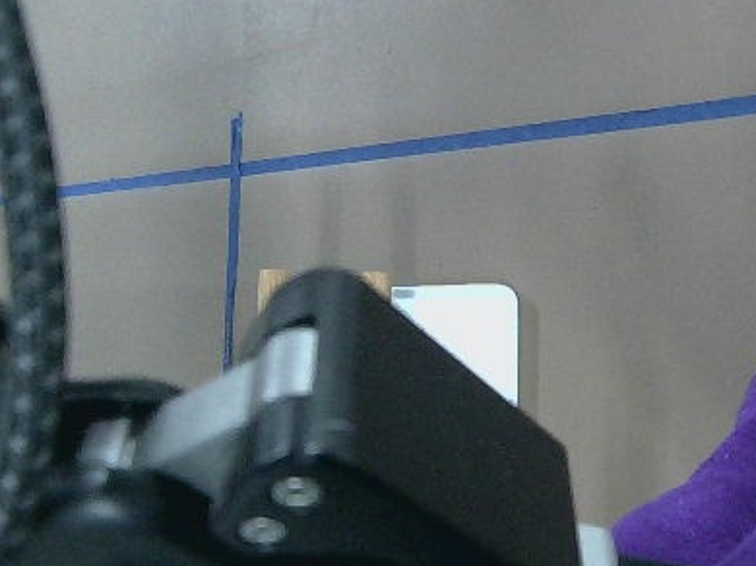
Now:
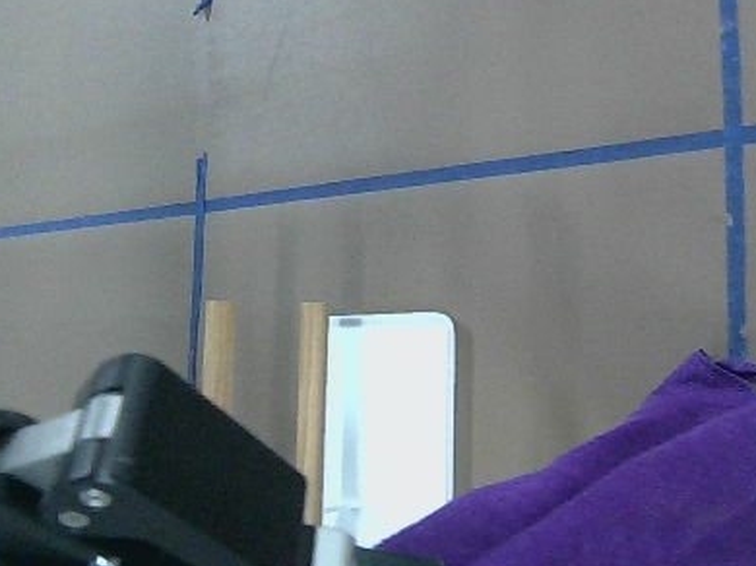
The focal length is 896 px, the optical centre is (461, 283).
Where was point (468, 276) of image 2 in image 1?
[533, 244]
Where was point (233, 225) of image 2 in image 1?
[271, 190]
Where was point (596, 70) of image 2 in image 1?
[678, 22]
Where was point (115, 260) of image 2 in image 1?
[143, 226]
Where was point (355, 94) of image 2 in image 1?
[407, 48]
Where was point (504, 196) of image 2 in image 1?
[574, 159]
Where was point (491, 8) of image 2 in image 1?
out of view
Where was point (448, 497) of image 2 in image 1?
hidden
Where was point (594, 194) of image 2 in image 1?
[675, 157]
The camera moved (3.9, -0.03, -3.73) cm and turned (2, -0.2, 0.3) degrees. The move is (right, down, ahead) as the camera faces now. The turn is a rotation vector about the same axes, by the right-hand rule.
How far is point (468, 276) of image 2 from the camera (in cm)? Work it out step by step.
Match in image 1: (533, 244)
Lens distortion: small
With the camera's turn undone = (533, 244) rotated by (-2, 0.2, -0.3) degrees = (536, 275)
Disparity in x = 536 - 468 = 68 px
Pixels from centre = 536 - 461 = 75 px
Depth = (focal length × move right - pixels from centre × move ahead) / disparity = (896 × 3.9 - 75 × (-3.73)) / 68 = (3494.4 - (-279.75)) / 68 = 3774.15 / 68 = 55.5 cm
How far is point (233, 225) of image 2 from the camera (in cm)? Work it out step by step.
Match in image 1: (271, 190)
Lens distortion: small
With the camera's turn undone = (271, 190) rotated by (-2, 0.2, -0.3) degrees = (274, 223)
Disparity in x = 274 - 233 = 41 px
Pixels from centre = 274 - 461 = -187 px
Depth = (focal length × move right - pixels from centre × move ahead) / disparity = (896 × 3.9 - (-187) × (-3.73)) / 41 = (3494.4 - 697.51) / 41 = 2796.89 / 41 = 68.2 cm
